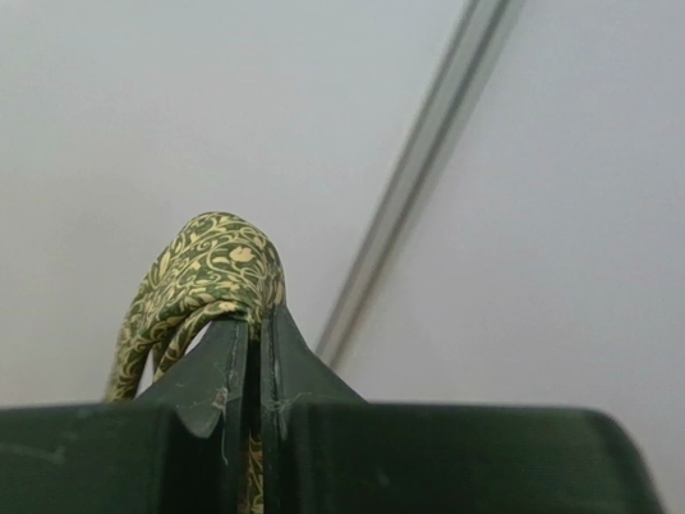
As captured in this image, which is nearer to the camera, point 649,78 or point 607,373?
point 649,78

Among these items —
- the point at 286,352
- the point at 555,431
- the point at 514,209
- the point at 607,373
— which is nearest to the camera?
the point at 555,431

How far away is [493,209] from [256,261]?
1.210 feet

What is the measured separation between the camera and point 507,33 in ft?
1.390

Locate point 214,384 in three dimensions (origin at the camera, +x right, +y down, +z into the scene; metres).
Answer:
(-0.021, 0.021, 0.087)

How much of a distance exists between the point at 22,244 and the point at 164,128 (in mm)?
163

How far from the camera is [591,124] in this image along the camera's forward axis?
43.3cm

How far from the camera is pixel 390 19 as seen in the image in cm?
41.2

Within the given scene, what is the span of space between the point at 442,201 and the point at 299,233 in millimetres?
125

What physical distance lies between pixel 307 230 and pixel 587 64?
9.66 inches

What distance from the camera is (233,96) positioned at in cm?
41.5

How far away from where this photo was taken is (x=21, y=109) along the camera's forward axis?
381 millimetres

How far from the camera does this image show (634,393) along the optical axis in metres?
0.511

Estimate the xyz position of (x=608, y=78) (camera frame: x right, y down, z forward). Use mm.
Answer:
(186, -127, 418)

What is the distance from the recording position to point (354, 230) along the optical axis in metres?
0.503

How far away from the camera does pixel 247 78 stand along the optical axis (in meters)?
0.411

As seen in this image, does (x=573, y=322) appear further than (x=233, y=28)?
Yes

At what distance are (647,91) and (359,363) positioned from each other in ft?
1.113

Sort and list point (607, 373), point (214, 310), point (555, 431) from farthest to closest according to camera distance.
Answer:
point (607, 373) > point (214, 310) > point (555, 431)

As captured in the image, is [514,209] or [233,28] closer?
[233,28]

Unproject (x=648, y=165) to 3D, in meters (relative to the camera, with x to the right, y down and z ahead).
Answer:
(0.219, -0.067, 0.434)

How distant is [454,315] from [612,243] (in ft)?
0.460

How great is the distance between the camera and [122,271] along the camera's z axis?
0.471 meters
